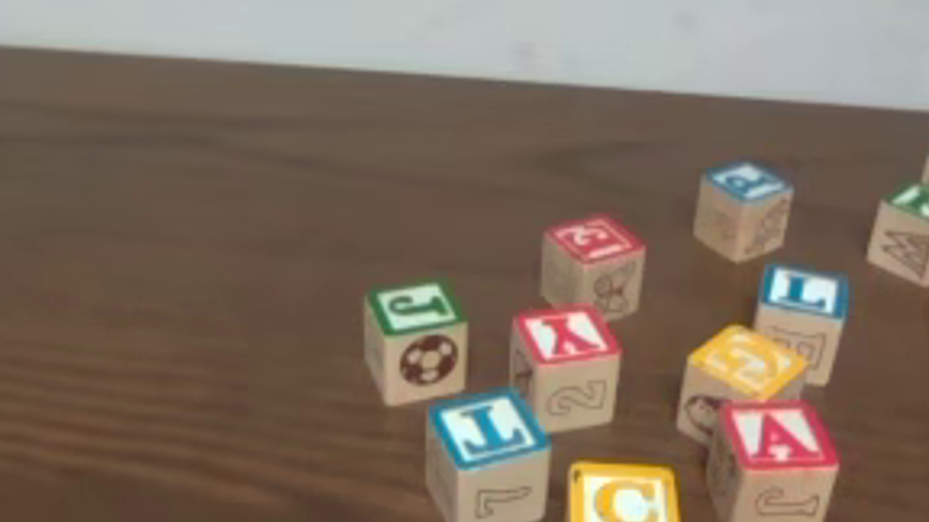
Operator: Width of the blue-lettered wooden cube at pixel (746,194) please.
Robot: 3.8 centimeters
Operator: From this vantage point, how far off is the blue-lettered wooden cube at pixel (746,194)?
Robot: 44.4 centimeters
